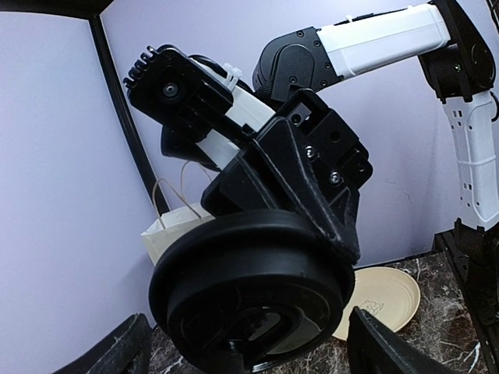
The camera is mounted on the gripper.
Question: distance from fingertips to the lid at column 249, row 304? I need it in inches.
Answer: 0.7

